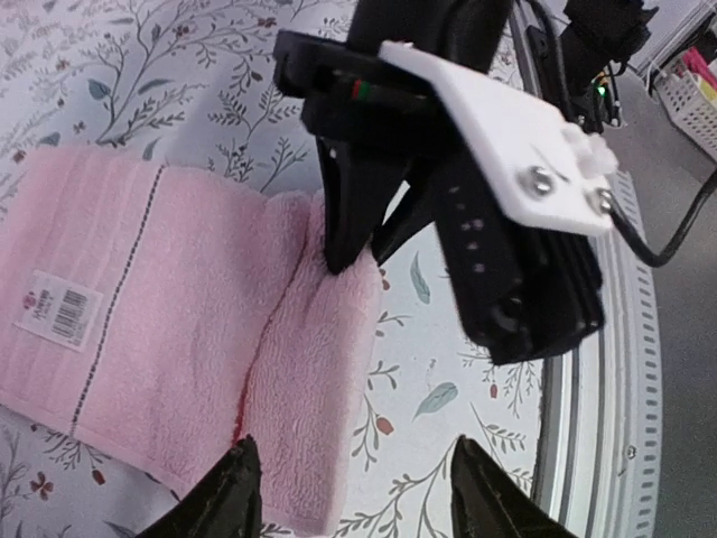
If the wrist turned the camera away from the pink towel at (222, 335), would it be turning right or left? right
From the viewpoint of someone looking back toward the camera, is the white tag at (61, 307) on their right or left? right
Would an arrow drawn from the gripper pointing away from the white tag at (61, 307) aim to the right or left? right
